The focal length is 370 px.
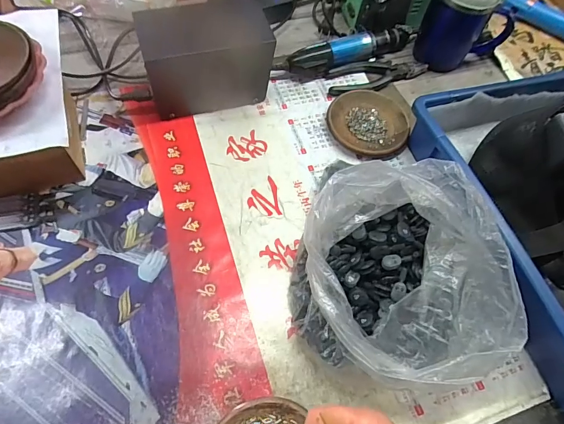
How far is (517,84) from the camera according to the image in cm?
49.2

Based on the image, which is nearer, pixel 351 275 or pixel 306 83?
pixel 351 275

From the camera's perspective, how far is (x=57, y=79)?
0.39 meters

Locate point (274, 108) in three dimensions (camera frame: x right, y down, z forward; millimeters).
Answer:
(-11, -149, 535)

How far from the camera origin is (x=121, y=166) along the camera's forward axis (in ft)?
1.55

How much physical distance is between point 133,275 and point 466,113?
460 millimetres

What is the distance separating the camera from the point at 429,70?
23.77 inches

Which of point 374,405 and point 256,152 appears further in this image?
point 256,152

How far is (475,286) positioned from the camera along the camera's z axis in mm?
348

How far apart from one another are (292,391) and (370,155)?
1.011 ft

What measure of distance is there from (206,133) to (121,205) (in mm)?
146

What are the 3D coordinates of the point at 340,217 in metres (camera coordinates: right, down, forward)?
(0.060, 0.005, 0.382)

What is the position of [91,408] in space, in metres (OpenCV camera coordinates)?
(-0.175, 0.180, 0.342)

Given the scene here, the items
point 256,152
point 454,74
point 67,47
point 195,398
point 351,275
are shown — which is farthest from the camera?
point 454,74

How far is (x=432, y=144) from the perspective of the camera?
0.46 metres

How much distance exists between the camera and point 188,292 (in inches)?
15.85

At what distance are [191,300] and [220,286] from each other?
0.03 m

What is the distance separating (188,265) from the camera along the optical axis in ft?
1.37

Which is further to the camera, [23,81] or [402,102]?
[402,102]

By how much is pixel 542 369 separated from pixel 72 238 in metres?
0.52

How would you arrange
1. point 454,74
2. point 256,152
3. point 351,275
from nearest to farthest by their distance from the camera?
point 351,275
point 256,152
point 454,74

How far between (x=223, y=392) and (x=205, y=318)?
74 mm

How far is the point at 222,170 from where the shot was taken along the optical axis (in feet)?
1.58
